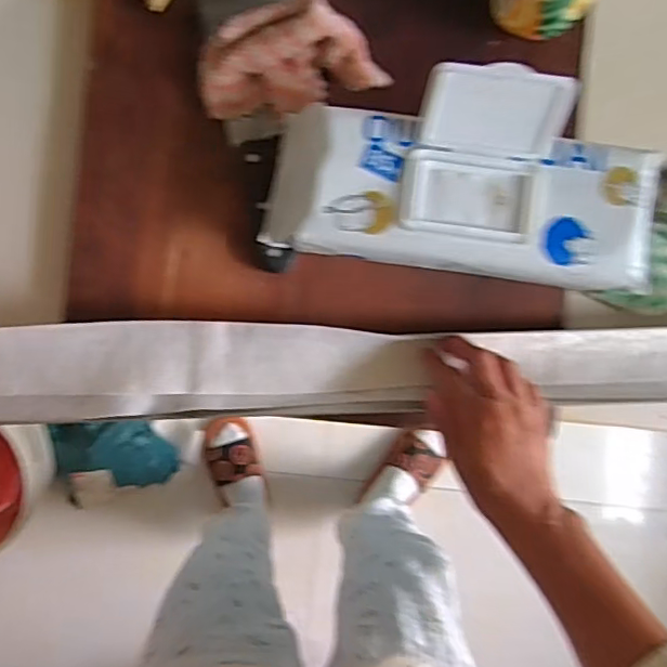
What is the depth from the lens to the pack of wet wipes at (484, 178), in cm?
46.3
